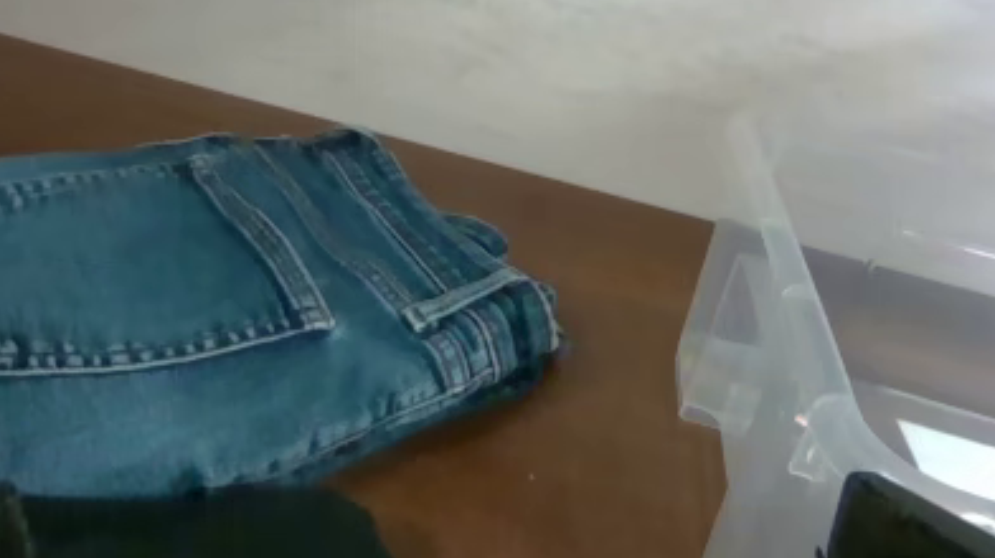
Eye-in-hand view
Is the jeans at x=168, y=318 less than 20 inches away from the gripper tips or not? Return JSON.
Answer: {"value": true}
